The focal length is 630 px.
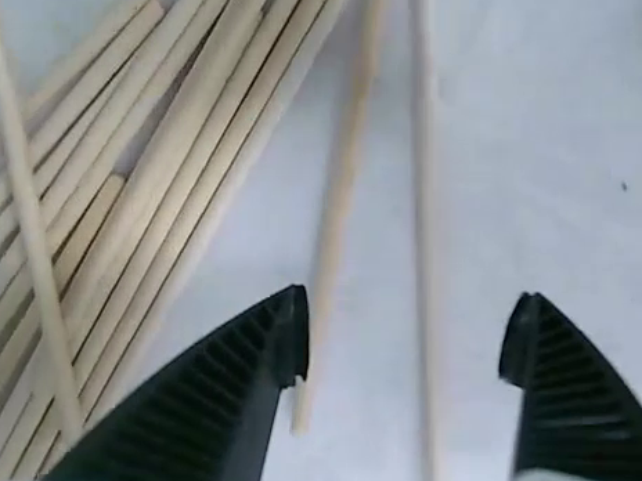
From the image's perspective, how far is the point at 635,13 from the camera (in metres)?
0.174

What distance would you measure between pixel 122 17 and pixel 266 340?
0.110 meters

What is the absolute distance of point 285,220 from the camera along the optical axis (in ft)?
0.609

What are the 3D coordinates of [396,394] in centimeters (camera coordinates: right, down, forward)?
(2.3, 4.8, 19.6)

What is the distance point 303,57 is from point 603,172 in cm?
9.3

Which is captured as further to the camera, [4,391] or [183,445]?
[4,391]

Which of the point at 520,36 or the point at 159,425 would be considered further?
the point at 520,36

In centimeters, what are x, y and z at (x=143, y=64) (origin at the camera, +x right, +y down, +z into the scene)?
(-5.0, -5.0, 17.8)

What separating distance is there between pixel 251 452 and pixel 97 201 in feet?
0.350

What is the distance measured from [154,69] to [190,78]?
0.010 m

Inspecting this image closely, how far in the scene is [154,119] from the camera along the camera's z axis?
7.07 inches

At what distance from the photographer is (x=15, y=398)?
0.628 feet

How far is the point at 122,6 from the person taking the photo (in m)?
0.175

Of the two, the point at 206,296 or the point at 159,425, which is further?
the point at 206,296

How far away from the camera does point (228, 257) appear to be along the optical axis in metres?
0.188

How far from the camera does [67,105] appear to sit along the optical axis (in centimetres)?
18.0

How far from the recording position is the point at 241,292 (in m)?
0.190

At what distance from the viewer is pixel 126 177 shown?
0.600ft

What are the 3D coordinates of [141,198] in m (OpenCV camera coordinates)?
(-0.052, -0.012, 0.182)

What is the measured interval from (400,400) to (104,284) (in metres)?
0.096

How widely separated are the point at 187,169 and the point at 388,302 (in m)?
0.071
